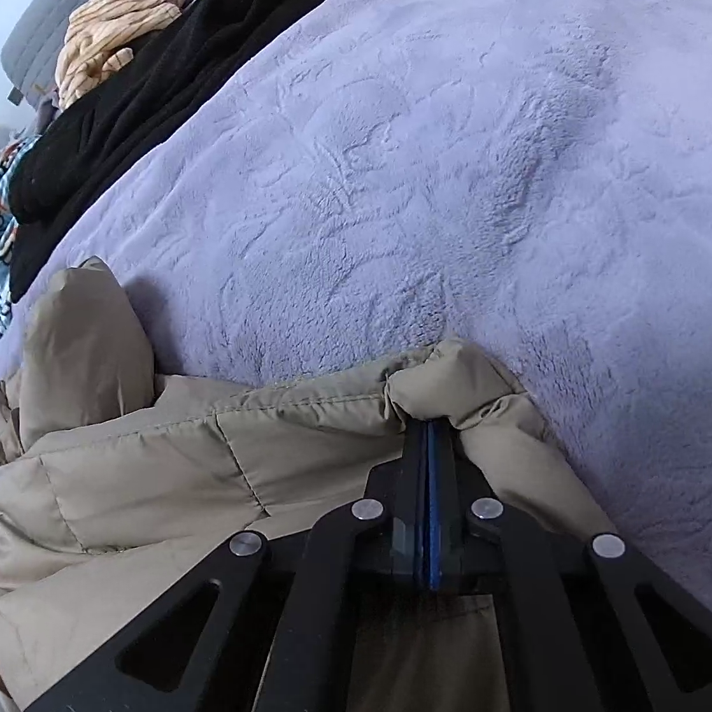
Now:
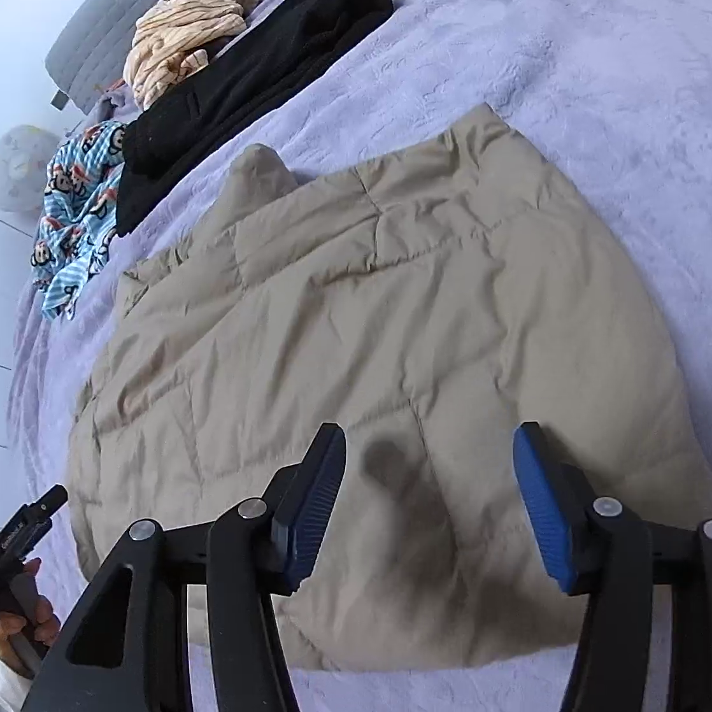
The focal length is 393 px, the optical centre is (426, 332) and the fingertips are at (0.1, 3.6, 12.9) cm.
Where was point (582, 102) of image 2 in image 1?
[681, 208]
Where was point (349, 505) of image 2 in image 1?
out of view
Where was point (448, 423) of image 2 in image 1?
out of view
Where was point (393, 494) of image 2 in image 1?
out of view
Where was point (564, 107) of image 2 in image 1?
[641, 220]
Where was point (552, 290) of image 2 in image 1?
out of view
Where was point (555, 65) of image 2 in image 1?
[617, 102]
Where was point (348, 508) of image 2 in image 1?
out of view
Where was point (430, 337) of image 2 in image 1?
out of view
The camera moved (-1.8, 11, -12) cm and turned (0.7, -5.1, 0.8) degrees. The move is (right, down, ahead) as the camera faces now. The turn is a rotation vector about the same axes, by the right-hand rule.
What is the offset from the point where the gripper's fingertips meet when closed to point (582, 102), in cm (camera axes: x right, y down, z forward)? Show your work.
Same point in image 1: (681, 208)
Lens distortion: significant, but it mostly cancels in the depth
With the camera's turn undone = (681, 208) rotated by (-0.7, 5.1, -0.8) degrees = (731, 201)
Parallax in x = 731 − 582 = 149 px
Pixels from centre = 731 − 426 = 305 px
Depth = (focal length × move right − pixels from centre × move ahead) ÷ parallax = (393 × (-1.8) − 305 × (-12)) ÷ 149 = (-707.4 − (-3660)) ÷ 149 = 2952.6 ÷ 149 = 19.8 cm
Right of the camera ≈ 9.7 cm
Down from the camera ≈ -14.2 cm
Offset = (right, down, depth) − fingertips = (9.7, -14.2, 19.8) − (0.1, 3.6, 12.9) = (9.6, -17.8, 6.9) cm
Between the fingers? no
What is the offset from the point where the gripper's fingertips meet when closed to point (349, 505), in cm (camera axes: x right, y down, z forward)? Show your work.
Same point in image 1: out of view, so can't triangulate
Estimated depth ≈ 13.8 cm
Right of the camera ≈ -2.9 cm
Down from the camera ≈ 6.6 cm
Offset = (right, down, depth) − fingertips = (-2.9, 6.6, 13.8) − (0.1, 3.6, 12.9) = (-3.0, 3.0, 0.9) cm
Between the fingers? no
